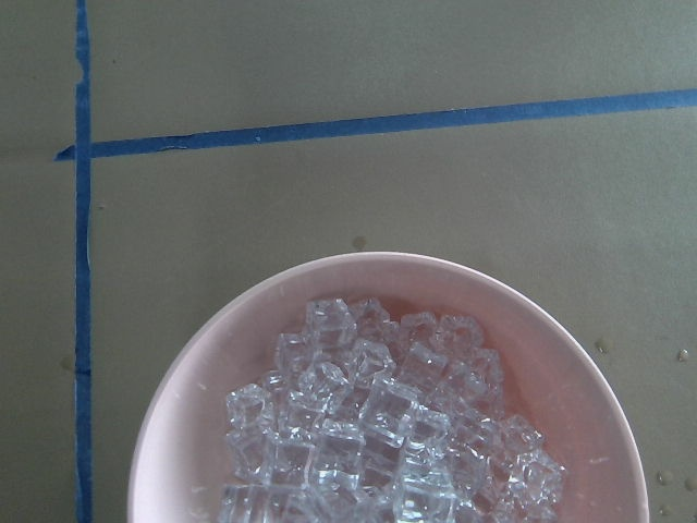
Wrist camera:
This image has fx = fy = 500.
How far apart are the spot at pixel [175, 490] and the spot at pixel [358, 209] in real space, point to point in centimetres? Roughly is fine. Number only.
18
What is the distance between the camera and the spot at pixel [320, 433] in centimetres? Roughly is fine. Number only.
25
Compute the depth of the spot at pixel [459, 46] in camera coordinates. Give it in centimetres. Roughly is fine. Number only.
31
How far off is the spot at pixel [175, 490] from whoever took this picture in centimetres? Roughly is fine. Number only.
23
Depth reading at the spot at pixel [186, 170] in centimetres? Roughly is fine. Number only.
32
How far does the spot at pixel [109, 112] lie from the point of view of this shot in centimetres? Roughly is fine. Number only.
33
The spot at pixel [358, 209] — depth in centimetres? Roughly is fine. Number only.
31
